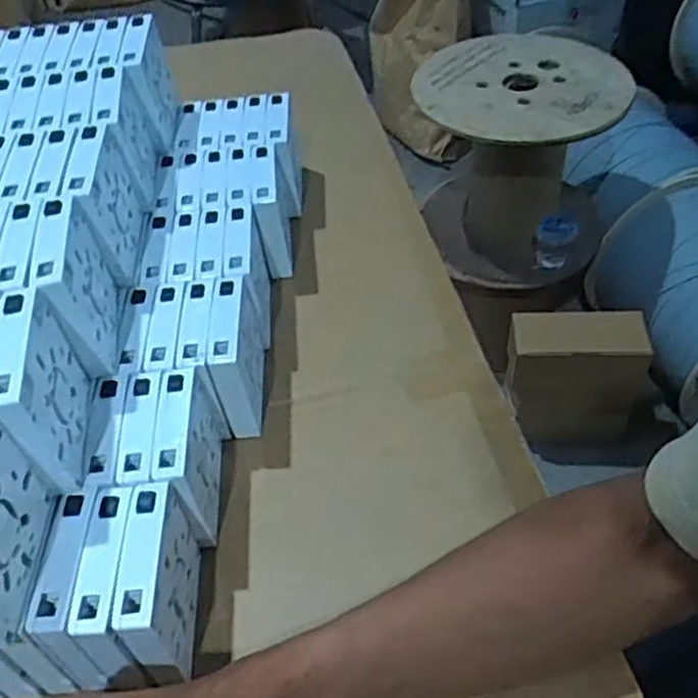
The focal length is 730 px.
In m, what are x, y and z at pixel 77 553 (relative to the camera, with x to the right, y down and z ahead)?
(-0.148, 0.111, 0.397)

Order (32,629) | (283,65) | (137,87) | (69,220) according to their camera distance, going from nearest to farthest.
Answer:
(32,629) < (69,220) < (137,87) < (283,65)

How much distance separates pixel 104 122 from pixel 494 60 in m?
0.889

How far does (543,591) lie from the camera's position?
37.7cm

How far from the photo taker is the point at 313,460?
0.531 metres

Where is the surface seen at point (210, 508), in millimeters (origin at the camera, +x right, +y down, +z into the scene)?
(-92, 106, 485)

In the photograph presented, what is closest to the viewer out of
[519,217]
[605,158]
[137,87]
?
[137,87]

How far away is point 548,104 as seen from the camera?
114.9cm

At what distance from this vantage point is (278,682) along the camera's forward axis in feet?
1.142

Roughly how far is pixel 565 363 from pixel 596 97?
0.413m

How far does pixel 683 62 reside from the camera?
1.697m

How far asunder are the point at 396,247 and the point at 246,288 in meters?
0.174

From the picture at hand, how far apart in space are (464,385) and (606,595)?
0.206m

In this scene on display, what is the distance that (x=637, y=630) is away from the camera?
389 mm

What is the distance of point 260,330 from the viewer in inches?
22.78

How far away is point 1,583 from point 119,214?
0.915ft

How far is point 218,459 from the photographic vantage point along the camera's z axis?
0.520m

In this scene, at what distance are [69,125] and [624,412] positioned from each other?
3.469ft

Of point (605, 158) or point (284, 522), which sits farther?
point (605, 158)

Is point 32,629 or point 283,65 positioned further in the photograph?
point 283,65

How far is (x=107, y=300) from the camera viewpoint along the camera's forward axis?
506 mm

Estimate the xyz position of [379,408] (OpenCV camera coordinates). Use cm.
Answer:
(2.3, 4.6, 55.9)

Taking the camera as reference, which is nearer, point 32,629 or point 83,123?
point 32,629
